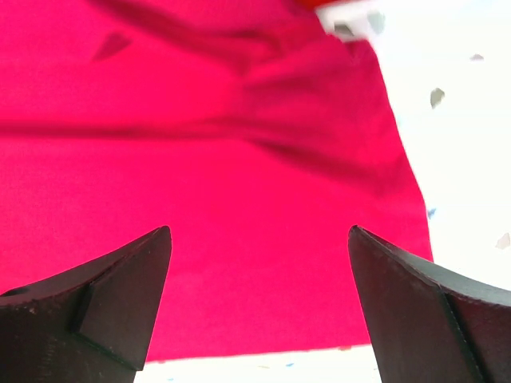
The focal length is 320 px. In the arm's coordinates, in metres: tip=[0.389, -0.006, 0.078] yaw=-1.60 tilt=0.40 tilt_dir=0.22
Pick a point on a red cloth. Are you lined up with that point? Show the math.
Red cloth: pixel (233, 127)
Where the gripper would land: (270, 173)
Offset right in the image ≈ -0.023 m
Offset up in the image ≈ 0.032 m
Image right, in the arm's axes = (cos(yaw), sin(yaw)) = (cos(-1.60), sin(-1.60)) = (-0.029, -1.000)
Image up, in the arm's axes = (-sin(yaw), cos(yaw)) = (1.000, -0.029)
Move = offset right × image right + offset up × image up = -0.023 × (-0.029, -1.000) + 0.032 × (1.000, -0.029) = (0.033, 0.022) m
Target = tip + move = (0.389, -0.006) + (0.033, 0.022) = (0.422, 0.016) m
Distance to move = √(0.033² + 0.022²) = 0.040 m
Lined up (within 0.02 m)? 0.040 ≥ 0.02, so no
